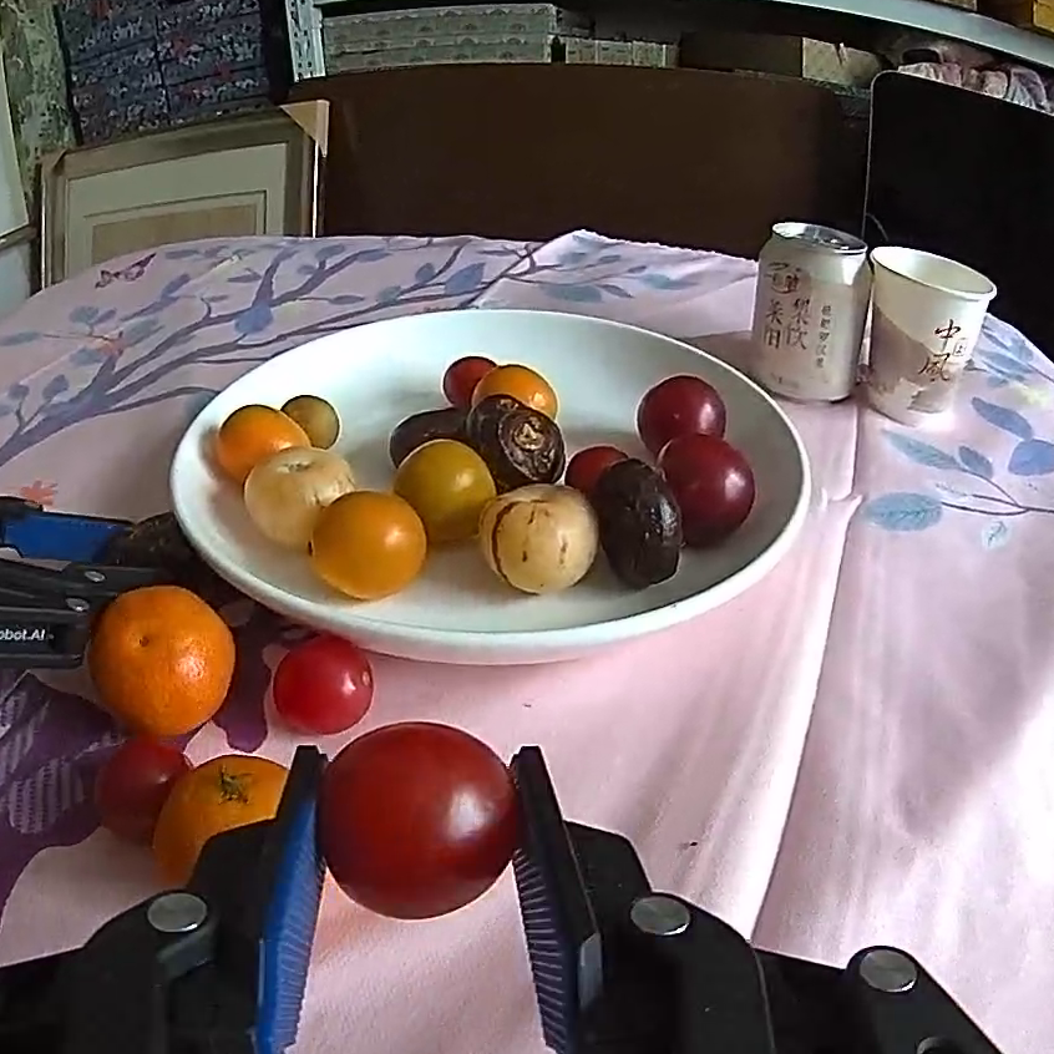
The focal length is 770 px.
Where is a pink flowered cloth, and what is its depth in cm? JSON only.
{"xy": [978, 725], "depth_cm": 19.6}
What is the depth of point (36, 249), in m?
1.40
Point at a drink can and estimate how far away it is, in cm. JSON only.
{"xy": [812, 310], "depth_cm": 33.9}
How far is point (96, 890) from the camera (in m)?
0.19
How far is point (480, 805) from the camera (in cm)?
10.4
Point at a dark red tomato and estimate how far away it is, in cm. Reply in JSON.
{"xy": [417, 819], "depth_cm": 10.1}
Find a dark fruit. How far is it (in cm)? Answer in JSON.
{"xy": [156, 545], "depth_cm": 27.8}
